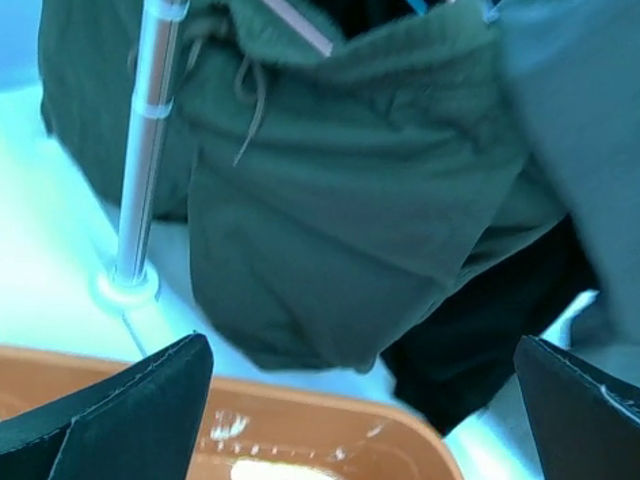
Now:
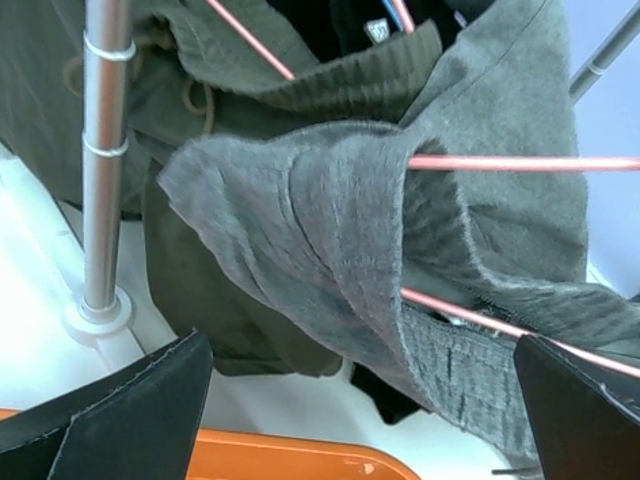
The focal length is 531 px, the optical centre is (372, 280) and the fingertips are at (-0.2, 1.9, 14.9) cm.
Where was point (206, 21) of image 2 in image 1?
[260, 9]
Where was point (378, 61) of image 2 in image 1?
[429, 25]
